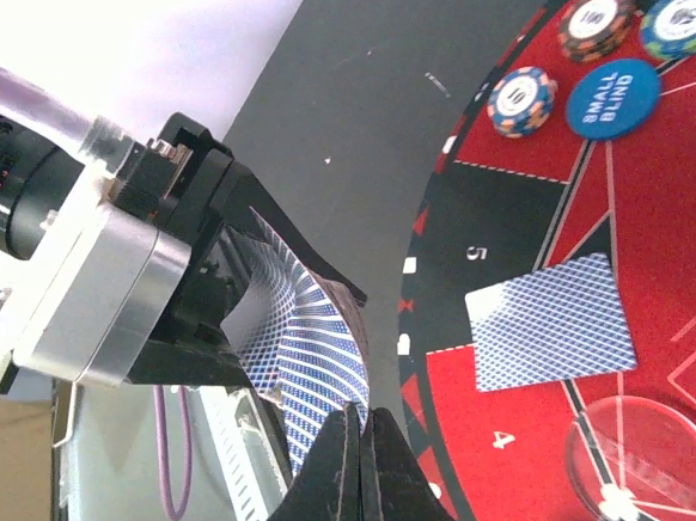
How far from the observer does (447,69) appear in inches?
14.77

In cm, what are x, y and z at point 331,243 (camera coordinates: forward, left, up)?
(41.8, 1.4, 1.5)

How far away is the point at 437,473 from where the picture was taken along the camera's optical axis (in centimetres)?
28.1

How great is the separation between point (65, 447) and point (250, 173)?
84.0cm

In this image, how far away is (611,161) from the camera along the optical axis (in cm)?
25.9

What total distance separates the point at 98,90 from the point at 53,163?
0.526 m

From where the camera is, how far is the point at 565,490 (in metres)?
0.228

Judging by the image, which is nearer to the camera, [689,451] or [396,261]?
[689,451]

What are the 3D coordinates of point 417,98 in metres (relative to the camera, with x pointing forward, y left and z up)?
(0.392, -0.058, 0.135)

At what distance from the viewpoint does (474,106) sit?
34.2cm

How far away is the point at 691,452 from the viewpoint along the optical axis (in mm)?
195

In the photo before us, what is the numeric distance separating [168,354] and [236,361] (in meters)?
0.026

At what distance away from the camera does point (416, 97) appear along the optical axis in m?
0.392

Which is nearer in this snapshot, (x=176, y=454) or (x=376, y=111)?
(x=376, y=111)

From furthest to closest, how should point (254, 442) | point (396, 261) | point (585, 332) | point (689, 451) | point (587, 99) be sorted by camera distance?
point (254, 442)
point (396, 261)
point (587, 99)
point (585, 332)
point (689, 451)

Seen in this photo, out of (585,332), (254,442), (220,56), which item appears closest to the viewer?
(585,332)

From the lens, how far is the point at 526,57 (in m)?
0.321

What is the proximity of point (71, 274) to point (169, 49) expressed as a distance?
0.612 metres

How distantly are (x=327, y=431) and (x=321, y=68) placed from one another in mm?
503

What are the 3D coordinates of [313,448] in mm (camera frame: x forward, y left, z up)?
(72, 5, -29)

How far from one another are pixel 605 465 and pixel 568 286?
0.297 ft

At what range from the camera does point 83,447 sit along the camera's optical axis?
2.380 feet

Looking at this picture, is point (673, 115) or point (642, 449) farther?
point (673, 115)
